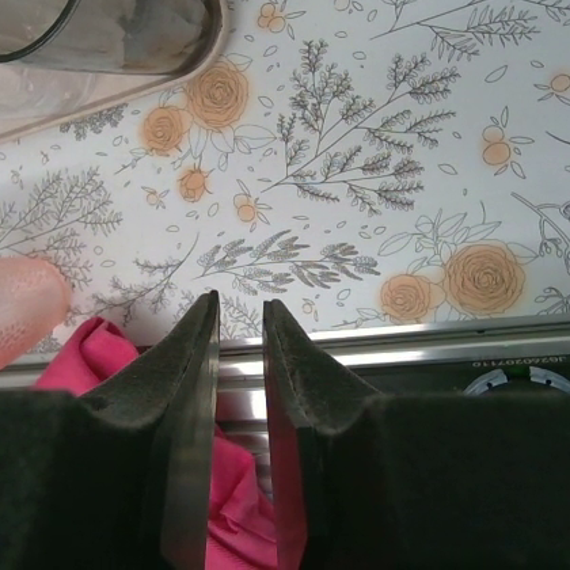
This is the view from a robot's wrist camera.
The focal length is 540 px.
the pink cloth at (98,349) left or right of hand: Left
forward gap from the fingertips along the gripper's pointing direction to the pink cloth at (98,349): 77 millimeters
